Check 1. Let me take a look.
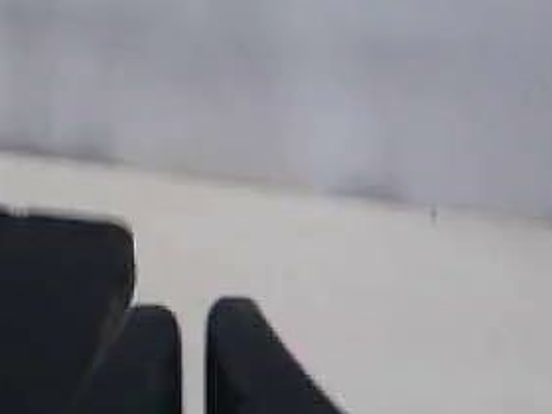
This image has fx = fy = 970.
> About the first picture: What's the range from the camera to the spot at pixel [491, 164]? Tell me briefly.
Roughly 0.760 m from the viewpoint.
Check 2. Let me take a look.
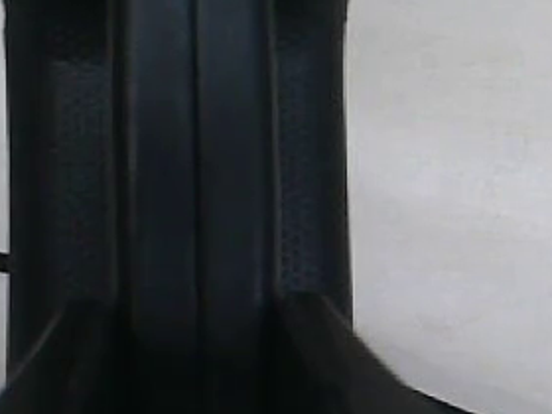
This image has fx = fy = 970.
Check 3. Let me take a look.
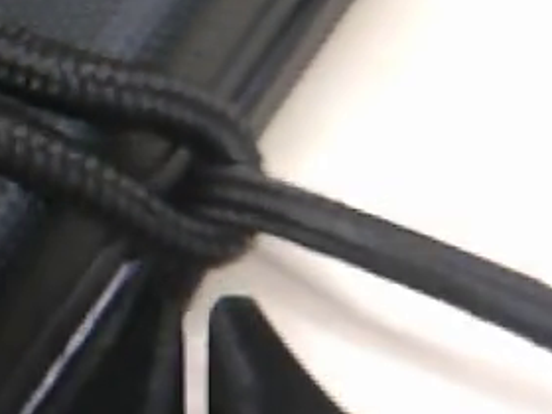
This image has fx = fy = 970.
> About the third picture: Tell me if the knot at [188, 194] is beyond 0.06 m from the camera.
yes
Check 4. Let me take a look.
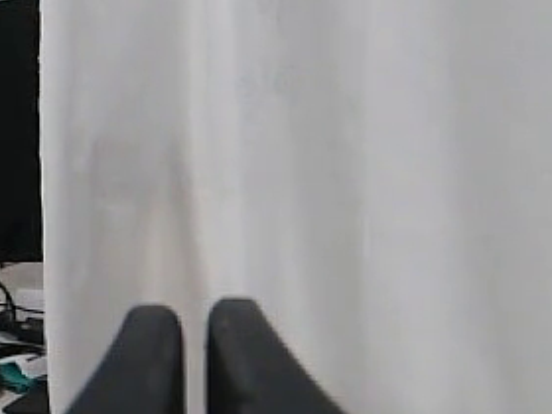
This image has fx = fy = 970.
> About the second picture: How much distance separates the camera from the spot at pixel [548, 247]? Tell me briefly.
The spot at pixel [548, 247] sits about 0.344 m away.
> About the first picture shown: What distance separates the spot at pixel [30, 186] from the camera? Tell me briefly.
The spot at pixel [30, 186] sits about 0.711 m away.
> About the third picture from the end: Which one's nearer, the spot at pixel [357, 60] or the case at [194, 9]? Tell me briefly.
The case at [194, 9] is nearer.
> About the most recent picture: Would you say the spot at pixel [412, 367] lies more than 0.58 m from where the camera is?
yes
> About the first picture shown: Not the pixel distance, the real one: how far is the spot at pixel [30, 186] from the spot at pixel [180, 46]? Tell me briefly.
Straight line: 0.155 m.
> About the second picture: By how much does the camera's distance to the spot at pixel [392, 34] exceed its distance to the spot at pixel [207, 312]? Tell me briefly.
Just about 0.231 m.
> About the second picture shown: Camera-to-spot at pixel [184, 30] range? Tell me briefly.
Its depth is about 0.108 m.
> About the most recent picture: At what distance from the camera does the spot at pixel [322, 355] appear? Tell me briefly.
It's about 0.929 m away.
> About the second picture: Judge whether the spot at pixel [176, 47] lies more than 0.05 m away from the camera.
yes
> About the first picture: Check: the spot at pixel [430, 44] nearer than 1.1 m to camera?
yes
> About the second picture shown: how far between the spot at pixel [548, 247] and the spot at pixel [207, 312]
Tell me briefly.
Looks like 0.256 m.
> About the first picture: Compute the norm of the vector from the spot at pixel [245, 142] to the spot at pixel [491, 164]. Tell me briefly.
They're about 0.185 m apart.
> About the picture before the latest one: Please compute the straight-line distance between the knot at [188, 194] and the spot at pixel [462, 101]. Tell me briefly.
My estimate is 0.073 m.
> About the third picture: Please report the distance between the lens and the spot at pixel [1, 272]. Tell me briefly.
Somewhere near 0.119 m.
